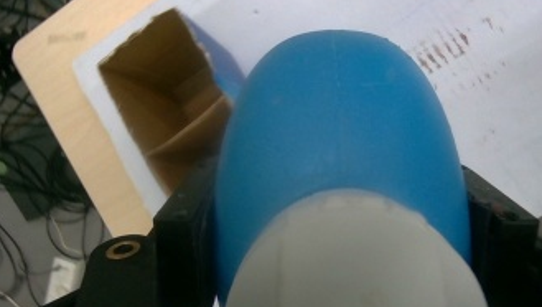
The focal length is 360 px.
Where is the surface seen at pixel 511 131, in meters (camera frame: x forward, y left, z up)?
(0.424, -0.297, 0.027)

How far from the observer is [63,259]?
121.2 centimetres

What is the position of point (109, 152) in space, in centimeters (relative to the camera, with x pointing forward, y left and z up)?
(53.4, 23.6, 0.1)

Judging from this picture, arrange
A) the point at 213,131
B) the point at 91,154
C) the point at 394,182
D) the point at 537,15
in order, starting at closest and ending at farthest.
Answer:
the point at 394,182, the point at 213,131, the point at 537,15, the point at 91,154

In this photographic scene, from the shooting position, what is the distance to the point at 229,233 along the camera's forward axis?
75 millimetres

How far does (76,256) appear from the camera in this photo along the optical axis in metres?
1.204

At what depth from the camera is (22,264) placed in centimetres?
125.0

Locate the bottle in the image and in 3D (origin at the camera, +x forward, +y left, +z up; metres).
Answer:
[336, 149], at (0.068, -0.013, 0.001)

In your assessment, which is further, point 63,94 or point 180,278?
point 63,94

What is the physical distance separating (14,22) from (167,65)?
112.5cm

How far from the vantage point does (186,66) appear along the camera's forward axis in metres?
0.453

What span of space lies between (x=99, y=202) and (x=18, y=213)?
3.036 ft

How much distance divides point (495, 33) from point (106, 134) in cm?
54.1

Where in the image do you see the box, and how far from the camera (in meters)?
(163,114), 0.426 meters

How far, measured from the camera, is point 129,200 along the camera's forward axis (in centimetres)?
53.1

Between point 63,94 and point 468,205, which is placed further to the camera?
point 63,94

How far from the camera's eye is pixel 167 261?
73 mm

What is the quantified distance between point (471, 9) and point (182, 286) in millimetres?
486

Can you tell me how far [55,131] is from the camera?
0.554m
